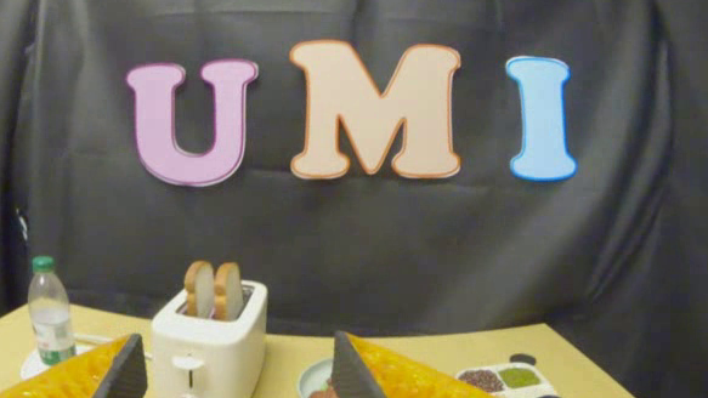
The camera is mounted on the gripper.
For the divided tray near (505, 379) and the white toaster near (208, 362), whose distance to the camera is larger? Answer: the divided tray
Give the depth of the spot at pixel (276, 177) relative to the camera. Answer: 77.7 centimetres
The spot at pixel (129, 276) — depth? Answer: 76.7 centimetres
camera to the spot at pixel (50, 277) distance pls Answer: 42.0 centimetres
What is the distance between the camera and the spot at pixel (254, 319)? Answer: 46.7 centimetres
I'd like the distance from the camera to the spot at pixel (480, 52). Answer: 78.6 centimetres
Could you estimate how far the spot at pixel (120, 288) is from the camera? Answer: 76.6 centimetres
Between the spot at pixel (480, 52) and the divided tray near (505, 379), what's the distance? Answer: 71.7 centimetres
